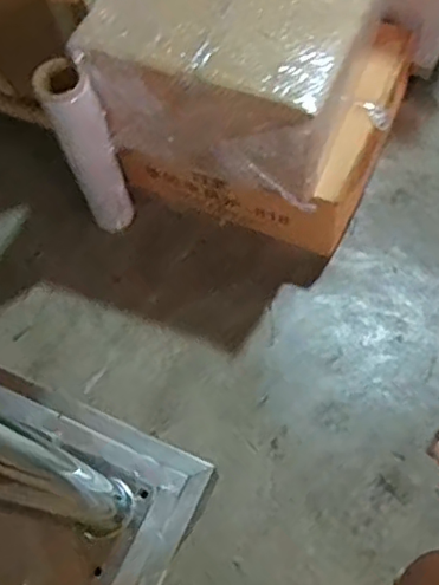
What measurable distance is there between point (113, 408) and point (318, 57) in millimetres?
826

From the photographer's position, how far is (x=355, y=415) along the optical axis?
4.678ft

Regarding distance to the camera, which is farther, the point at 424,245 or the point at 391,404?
the point at 424,245

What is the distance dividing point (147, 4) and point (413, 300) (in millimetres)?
862

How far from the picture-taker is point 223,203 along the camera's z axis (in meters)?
1.56

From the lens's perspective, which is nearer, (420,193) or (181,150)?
(181,150)

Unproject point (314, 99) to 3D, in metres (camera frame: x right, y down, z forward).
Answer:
(0.164, -0.335, 1.135)

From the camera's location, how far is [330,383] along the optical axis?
1.47m

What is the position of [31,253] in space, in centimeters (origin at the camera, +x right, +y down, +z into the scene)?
(-50.0, -10.5, 181.1)

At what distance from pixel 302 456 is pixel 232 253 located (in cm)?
47.3

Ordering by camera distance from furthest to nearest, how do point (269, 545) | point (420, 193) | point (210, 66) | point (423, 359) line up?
point (420, 193) → point (423, 359) → point (269, 545) → point (210, 66)

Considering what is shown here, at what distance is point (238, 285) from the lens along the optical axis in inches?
59.84

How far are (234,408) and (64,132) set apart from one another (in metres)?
0.68

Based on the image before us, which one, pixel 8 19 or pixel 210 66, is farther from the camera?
pixel 8 19

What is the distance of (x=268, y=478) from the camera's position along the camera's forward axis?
1.38 m

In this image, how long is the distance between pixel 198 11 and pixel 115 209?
0.53 m

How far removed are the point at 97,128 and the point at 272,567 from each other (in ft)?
3.08

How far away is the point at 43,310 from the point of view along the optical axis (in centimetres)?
154.9

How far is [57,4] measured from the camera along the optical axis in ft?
4.30

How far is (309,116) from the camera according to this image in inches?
44.53

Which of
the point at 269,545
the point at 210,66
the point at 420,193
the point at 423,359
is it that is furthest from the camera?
the point at 420,193

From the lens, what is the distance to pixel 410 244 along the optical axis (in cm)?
157.5

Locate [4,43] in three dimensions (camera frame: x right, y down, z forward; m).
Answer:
(-0.487, -0.567, 1.528)
